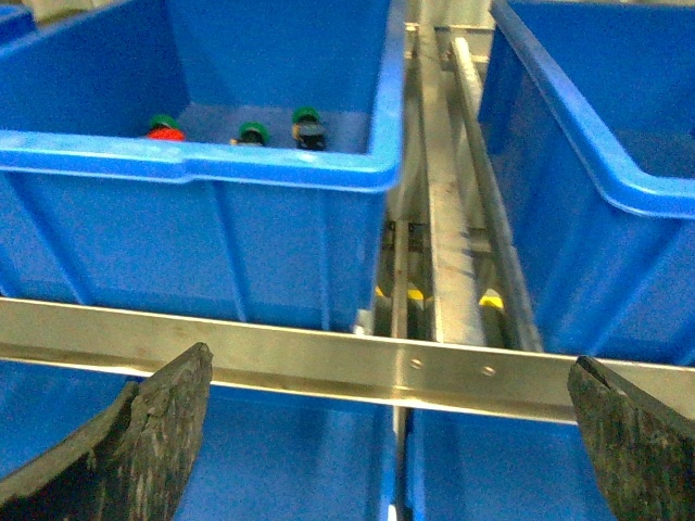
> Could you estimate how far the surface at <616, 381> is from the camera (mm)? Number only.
88
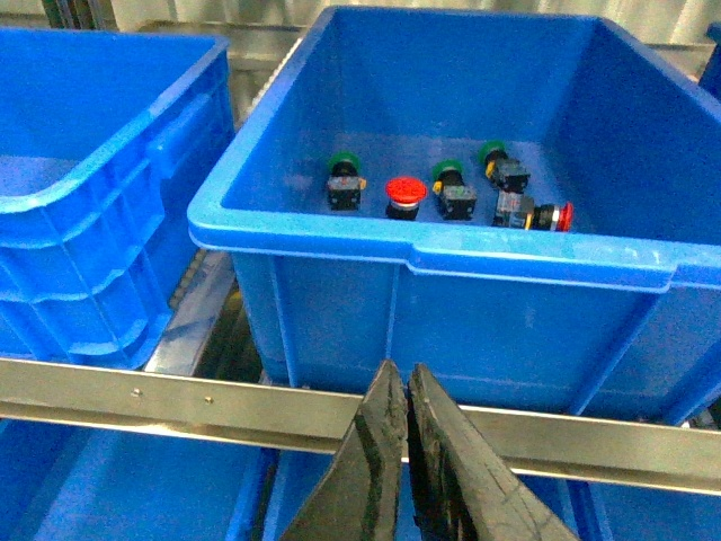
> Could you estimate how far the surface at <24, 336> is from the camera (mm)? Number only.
314
